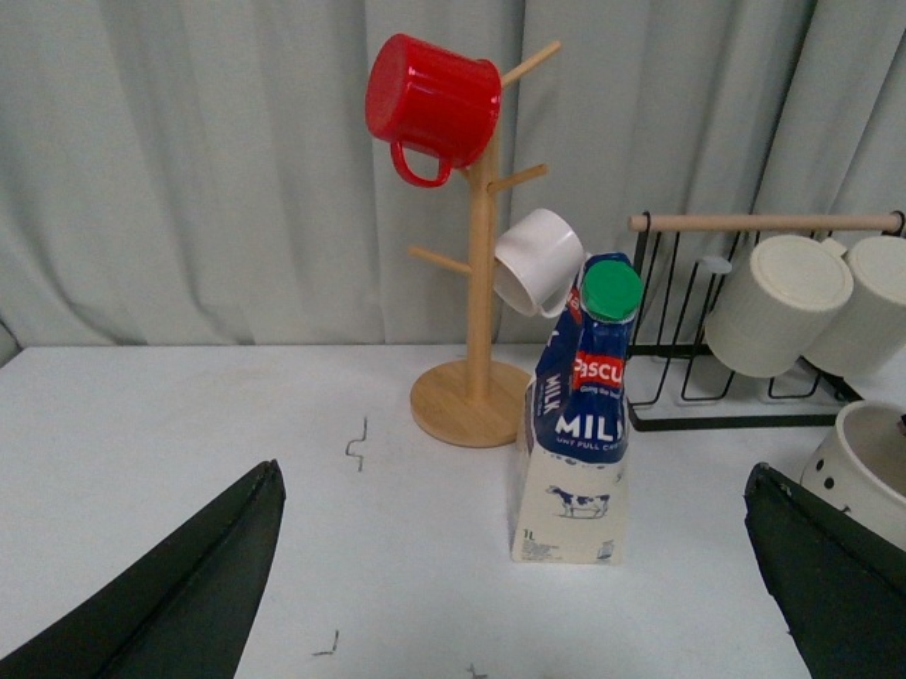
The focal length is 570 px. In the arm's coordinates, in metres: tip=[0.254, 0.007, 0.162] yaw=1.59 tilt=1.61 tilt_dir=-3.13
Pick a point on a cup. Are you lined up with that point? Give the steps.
Cup: pixel (432, 99)
Going straight down, the gripper lands: below the picture
Gap right in the picture ≈ -0.020 m
Gap up in the picture ≈ 0.305 m
Picture right, in the arm's axes = (cos(yaw), sin(yaw)) = (cos(1.59), sin(1.59)) = (-0.019, 1.000)
Picture up, in the arm's axes = (-sin(yaw), cos(yaw)) = (-1.000, -0.019)
Move = gap right · picture right + gap up · picture up = -0.020 · (-0.019, 1.000) + 0.305 · (-1.000, -0.019) = (-0.305, -0.026) m
Target = tip + move = (0.254, 0.007) + (-0.305, -0.026) = (-0.051, -0.019) m
Length of the move = √((-0.305)² + (-0.026)²) = 0.306 m
Lined up (within 0.02 m)? 0.306 ≥ 0.02, so no
